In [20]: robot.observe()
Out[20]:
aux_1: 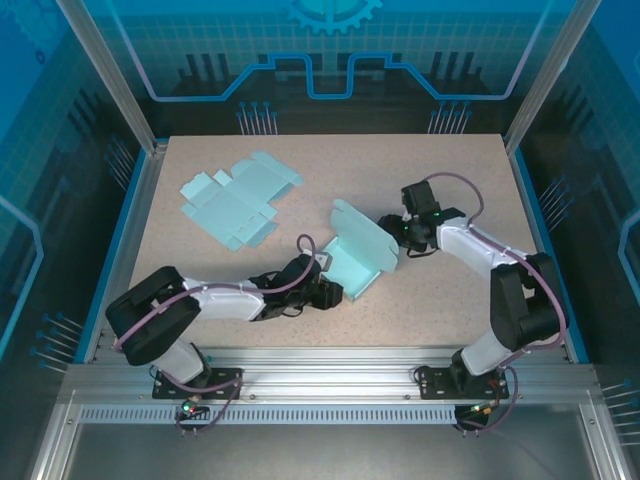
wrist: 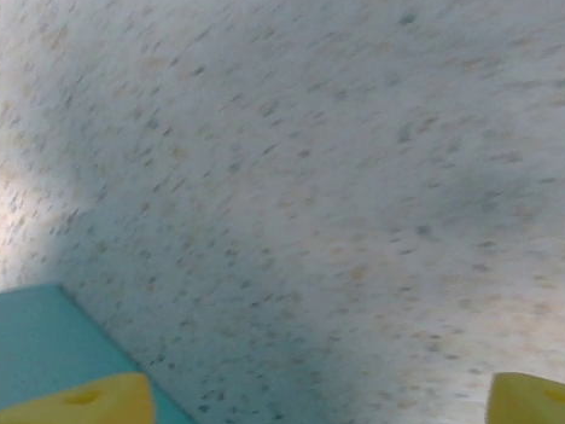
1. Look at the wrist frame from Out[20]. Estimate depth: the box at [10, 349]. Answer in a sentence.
The box at [10, 349] lies at roughly 16.6 cm from the camera.
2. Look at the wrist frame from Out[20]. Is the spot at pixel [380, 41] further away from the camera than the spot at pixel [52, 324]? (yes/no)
no
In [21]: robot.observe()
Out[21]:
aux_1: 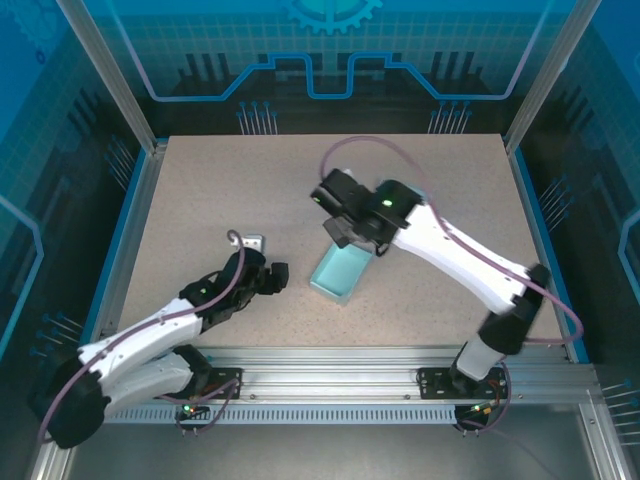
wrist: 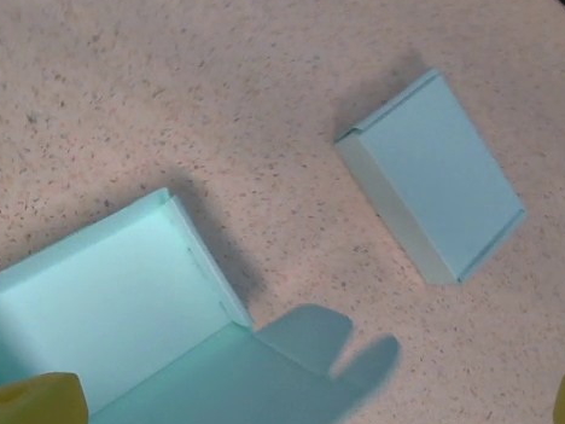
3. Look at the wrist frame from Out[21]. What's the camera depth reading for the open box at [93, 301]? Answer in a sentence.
The open box at [93, 301] has a depth from the camera of 31.9 cm.
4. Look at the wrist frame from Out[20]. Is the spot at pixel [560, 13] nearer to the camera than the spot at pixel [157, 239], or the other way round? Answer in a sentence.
Checking the spot at pixel [157, 239] against the spot at pixel [560, 13], the one with less depth is the spot at pixel [560, 13].
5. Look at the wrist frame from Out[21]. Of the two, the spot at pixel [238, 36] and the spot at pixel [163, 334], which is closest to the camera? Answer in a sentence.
Comparing the spot at pixel [238, 36] with the spot at pixel [163, 334], the nearer to the camera is the spot at pixel [163, 334].
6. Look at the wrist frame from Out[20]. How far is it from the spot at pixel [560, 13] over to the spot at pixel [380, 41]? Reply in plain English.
Straight-line distance, the spot at pixel [560, 13] to the spot at pixel [380, 41]: 5.3 cm.
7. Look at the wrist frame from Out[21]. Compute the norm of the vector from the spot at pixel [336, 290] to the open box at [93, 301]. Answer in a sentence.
The estimated distance from the open box at [93, 301] to the spot at pixel [336, 290] is 18.0 cm.
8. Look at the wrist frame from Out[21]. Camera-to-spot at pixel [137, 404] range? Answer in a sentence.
From where the picture was taken, the spot at pixel [137, 404] is about 28.8 cm away.
